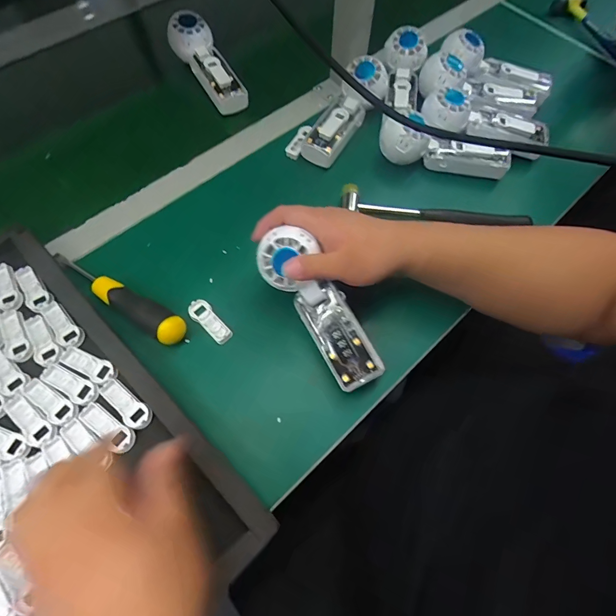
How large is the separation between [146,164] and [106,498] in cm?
47.0

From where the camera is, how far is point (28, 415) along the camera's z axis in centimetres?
33.1

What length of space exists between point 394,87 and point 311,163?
165 mm

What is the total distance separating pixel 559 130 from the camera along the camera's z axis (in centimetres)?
55.6

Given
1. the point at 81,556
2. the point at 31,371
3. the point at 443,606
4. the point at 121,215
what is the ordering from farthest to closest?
1. the point at 121,215
2. the point at 31,371
3. the point at 443,606
4. the point at 81,556

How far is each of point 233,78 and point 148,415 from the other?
0.455m

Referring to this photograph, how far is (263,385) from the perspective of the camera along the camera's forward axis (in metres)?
0.395

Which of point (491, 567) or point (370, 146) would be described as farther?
point (370, 146)

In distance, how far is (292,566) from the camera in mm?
331

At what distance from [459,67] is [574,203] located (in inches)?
9.39

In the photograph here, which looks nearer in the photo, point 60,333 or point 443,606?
point 443,606

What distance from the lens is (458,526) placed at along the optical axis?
34.6 cm

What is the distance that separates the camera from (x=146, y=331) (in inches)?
14.34

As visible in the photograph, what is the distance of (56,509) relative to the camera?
0.212 meters

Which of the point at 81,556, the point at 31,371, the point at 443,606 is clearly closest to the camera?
the point at 81,556

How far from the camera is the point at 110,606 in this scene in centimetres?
19.2

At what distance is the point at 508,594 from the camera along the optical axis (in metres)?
0.311

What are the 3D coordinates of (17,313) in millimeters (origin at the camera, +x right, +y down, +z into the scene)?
(-300, 5, 367)

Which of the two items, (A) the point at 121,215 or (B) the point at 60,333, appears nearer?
(B) the point at 60,333

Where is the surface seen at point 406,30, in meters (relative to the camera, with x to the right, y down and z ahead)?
(0.140, -0.392, 0.480)

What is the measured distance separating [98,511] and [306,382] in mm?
227

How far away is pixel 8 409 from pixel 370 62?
1.848 feet

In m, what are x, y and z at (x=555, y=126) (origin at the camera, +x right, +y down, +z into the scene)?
(0.404, -0.296, 0.548)
